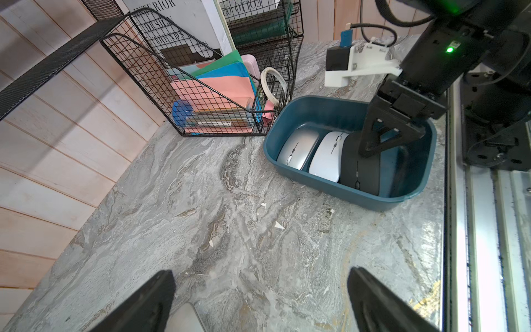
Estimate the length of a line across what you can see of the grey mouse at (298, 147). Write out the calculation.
Physical span ≈ 5.3 cm
Edge pixels: (286, 140), (309, 154)
Apparent span = sqrt((309 - 286)^2 + (154 - 140)^2) = 27 px
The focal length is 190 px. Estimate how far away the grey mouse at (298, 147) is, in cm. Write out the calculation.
Depth = focal length * physical span / apparent span = 190 * 5.3 / 27 = 37.3 cm
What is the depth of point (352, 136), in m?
0.34
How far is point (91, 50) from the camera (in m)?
0.45
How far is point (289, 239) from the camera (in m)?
0.31
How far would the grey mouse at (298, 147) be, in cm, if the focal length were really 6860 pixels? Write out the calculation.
Depth = focal length * physical span / apparent span = 6860 * 5.3 / 27 = 1346.6 cm
